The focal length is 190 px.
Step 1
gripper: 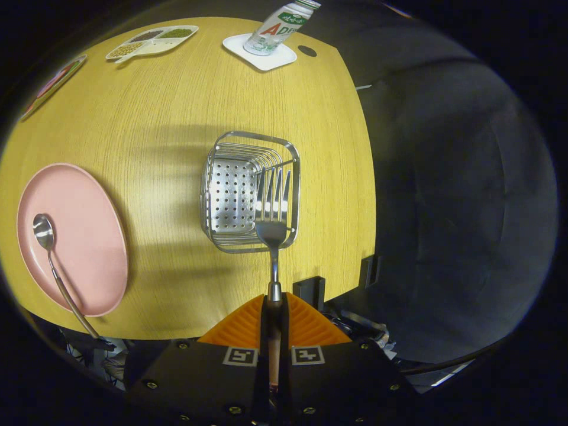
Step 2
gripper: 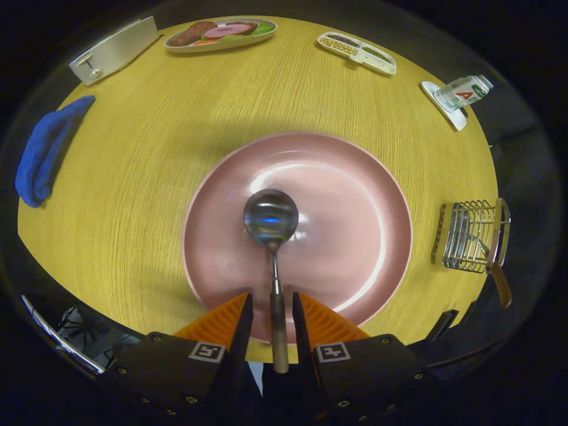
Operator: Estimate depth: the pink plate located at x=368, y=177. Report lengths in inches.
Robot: 6.3 inches
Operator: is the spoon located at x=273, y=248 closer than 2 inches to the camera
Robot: No
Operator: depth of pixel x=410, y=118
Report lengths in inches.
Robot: 8.3 inches
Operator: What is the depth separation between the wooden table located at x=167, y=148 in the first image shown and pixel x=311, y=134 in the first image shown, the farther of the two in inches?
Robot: 4.6 inches
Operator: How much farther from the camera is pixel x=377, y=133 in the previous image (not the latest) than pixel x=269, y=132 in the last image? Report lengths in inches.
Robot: 16.0 inches
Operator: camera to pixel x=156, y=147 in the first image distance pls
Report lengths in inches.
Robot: 7.1 inches
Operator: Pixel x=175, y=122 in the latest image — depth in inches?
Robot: 5.8 inches
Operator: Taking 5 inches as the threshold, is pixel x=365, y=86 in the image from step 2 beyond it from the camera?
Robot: Yes
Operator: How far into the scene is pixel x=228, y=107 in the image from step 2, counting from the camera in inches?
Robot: 6.3 inches
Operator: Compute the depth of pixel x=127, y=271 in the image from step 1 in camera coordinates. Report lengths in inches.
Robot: 5.7 inches
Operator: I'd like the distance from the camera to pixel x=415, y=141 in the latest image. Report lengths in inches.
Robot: 8.1 inches
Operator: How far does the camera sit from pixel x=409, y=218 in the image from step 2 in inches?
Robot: 6.1 inches
